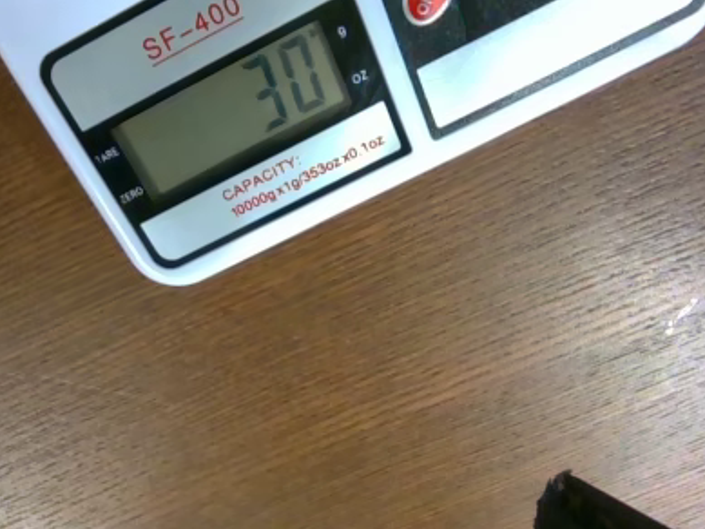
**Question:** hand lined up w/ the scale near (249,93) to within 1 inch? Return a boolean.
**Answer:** false

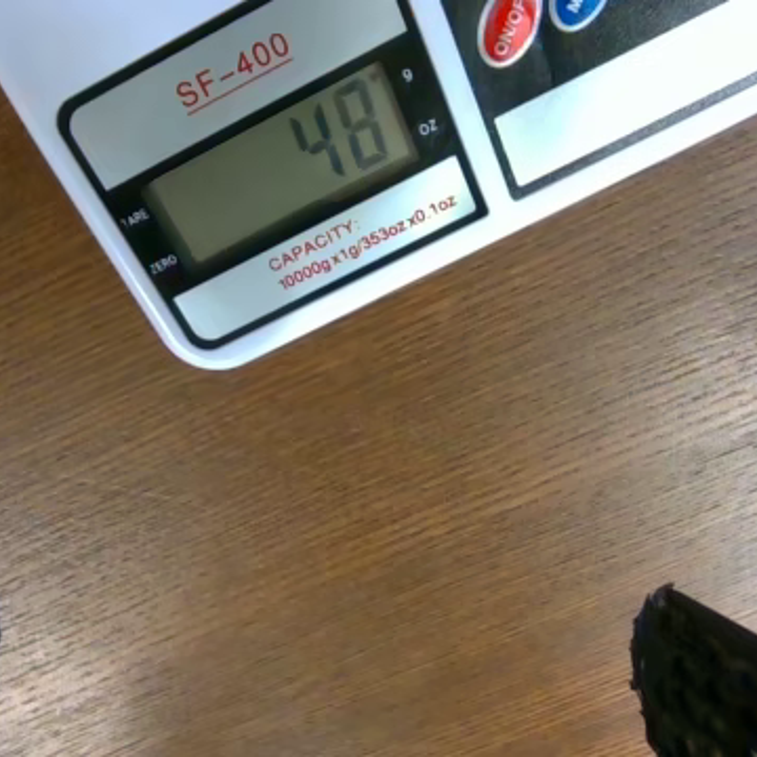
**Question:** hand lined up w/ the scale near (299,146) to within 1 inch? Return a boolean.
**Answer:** false

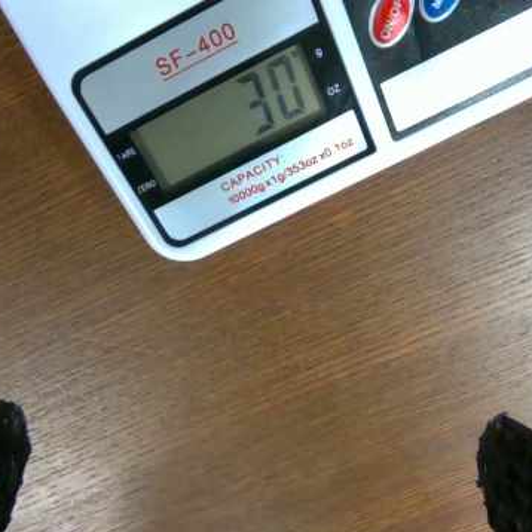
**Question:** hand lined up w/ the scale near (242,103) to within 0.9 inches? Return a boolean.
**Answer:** false

